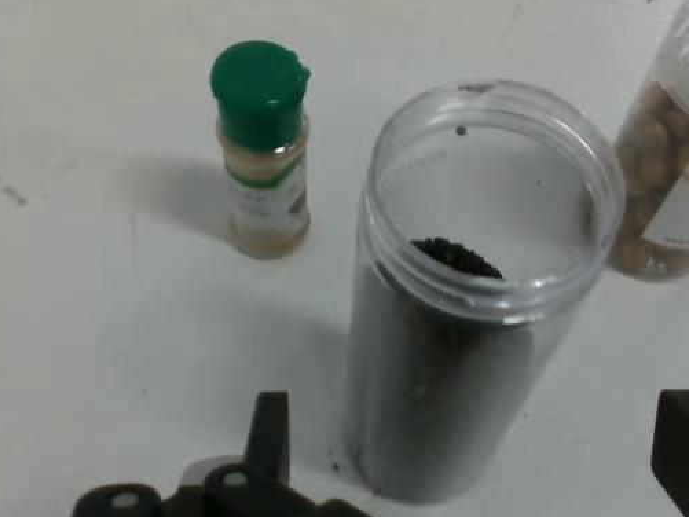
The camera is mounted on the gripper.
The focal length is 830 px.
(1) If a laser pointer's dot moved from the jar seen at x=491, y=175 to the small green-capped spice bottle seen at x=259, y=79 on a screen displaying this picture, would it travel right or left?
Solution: left
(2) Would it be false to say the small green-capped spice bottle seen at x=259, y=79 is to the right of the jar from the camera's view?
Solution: yes
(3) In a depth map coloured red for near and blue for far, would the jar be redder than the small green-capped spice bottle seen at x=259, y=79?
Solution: yes
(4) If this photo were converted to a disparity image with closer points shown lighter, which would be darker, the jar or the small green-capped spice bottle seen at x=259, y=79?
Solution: the small green-capped spice bottle
